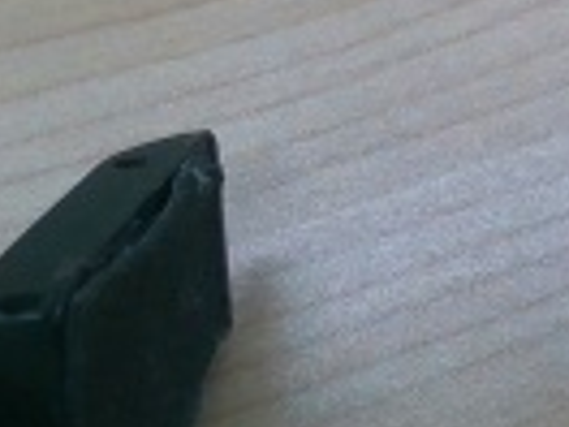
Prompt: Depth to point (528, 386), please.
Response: Roughly 107 mm from the viewpoint.

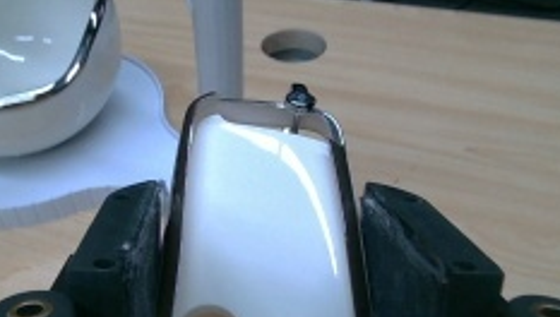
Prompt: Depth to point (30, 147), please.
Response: Roughly 269 mm from the viewpoint.

